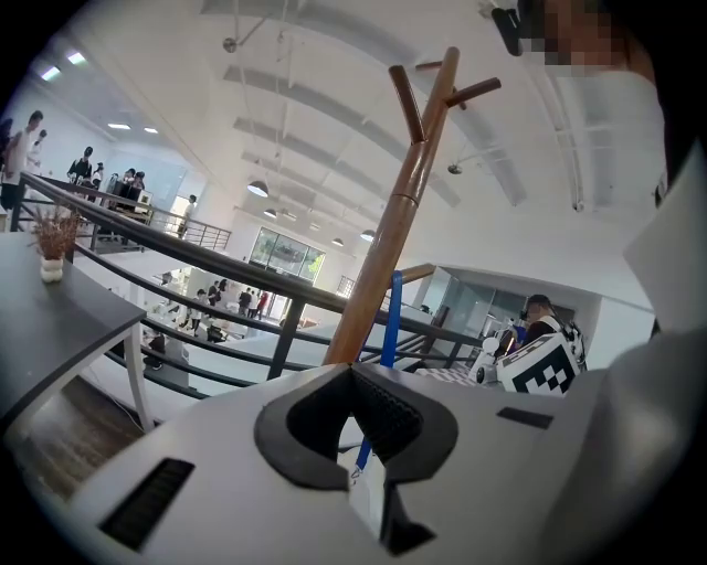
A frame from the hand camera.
- the spot at pixel (496, 241) compared to the pole at (381, 266), nearer: pole at (381, 266)
- the spot at pixel (219, 286) range from camera (m): 5.3
